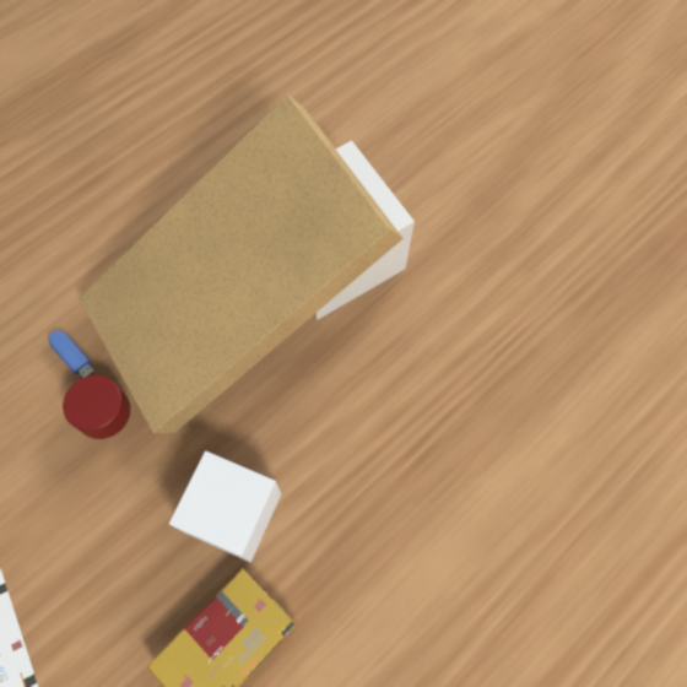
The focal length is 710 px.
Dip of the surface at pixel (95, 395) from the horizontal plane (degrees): 0°
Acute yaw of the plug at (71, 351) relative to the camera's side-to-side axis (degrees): 46°
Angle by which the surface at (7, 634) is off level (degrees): 0°
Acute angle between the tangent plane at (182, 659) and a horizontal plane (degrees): 0°
